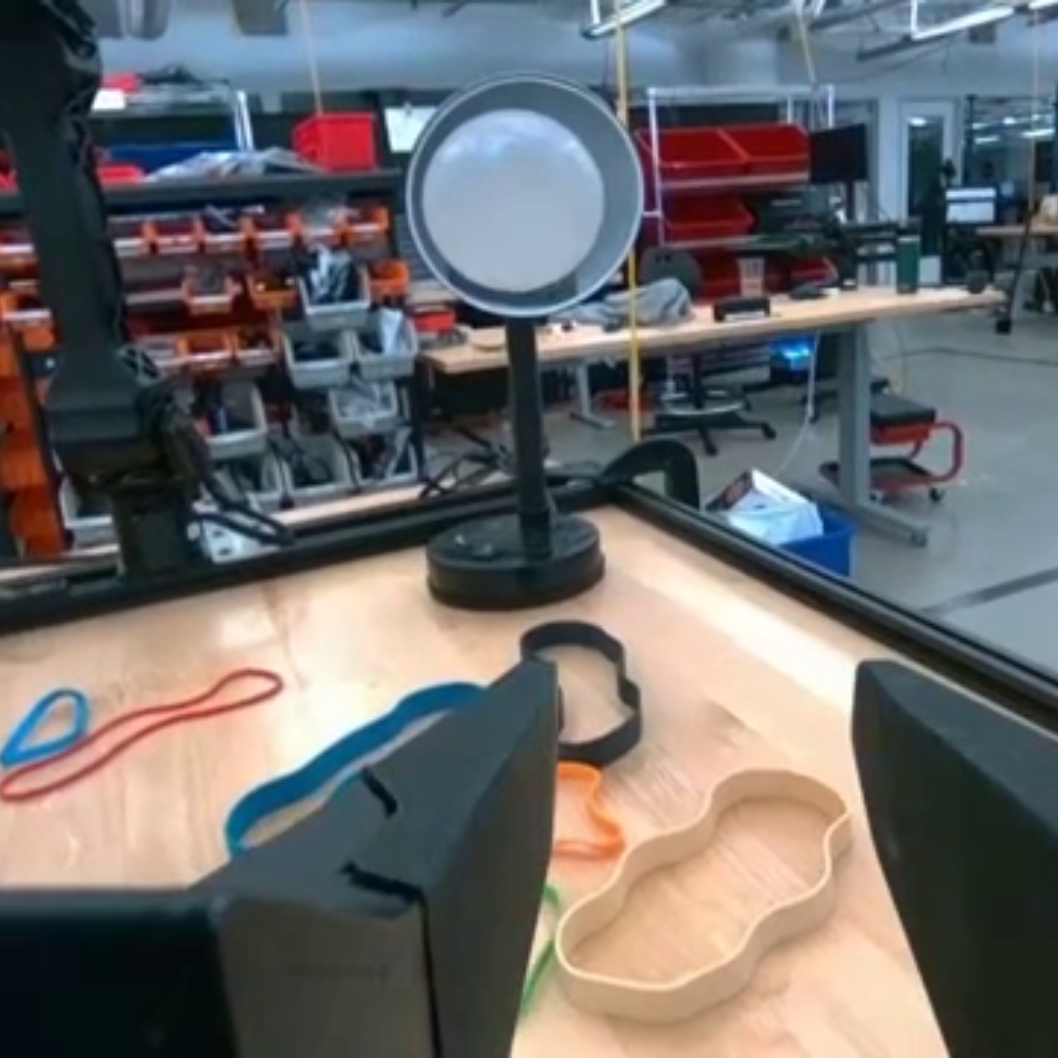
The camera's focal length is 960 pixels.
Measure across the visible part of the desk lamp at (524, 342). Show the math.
Real span ≈ 31.6 cm
Opposite edges: (524, 74), (524, 606)
Apparent span = 606 − 74 = 532 px
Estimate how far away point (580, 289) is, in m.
0.52
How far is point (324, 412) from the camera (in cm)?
230.2
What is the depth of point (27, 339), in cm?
220.6
